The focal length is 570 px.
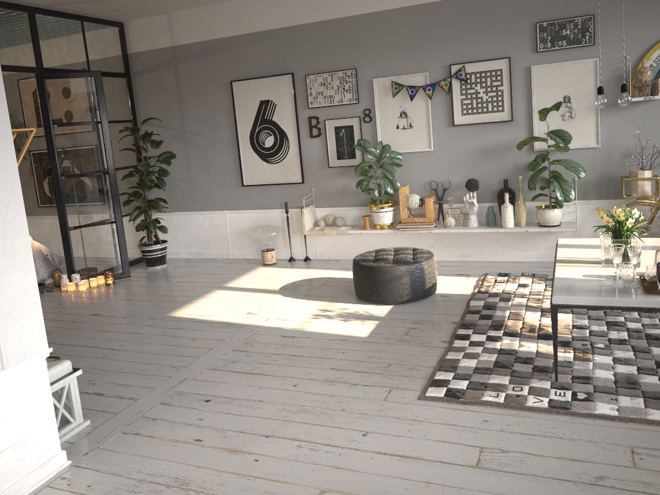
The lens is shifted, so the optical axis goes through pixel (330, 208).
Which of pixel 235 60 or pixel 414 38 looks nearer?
pixel 414 38

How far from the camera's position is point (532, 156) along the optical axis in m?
5.52

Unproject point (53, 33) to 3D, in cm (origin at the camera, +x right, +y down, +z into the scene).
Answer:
(-298, -189, 614)

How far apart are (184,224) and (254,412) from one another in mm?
4464

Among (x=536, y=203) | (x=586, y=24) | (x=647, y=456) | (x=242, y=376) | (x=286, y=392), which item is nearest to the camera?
(x=647, y=456)

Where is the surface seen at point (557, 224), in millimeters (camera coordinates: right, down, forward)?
(2117, 149, 5298)

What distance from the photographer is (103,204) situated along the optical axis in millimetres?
6317

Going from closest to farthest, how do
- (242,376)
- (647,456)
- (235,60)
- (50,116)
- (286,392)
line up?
(647,456) → (286,392) → (242,376) → (50,116) → (235,60)

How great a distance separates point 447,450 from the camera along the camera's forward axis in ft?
8.56

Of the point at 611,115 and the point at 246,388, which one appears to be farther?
the point at 611,115

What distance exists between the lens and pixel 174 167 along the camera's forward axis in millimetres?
7171

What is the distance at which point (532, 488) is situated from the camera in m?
2.30

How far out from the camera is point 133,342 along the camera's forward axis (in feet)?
14.4

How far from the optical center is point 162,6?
21.0ft

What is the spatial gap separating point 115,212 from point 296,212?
79.8 inches

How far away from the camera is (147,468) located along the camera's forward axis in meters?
2.69

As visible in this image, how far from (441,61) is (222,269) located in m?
3.29

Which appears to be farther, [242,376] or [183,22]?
[183,22]

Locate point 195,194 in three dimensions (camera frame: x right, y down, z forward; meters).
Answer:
(-1.68, -0.18, 7.12)

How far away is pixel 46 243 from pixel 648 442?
314 inches

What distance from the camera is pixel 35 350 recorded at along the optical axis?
2.62 metres

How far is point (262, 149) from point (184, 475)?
445cm

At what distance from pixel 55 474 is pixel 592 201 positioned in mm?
4799
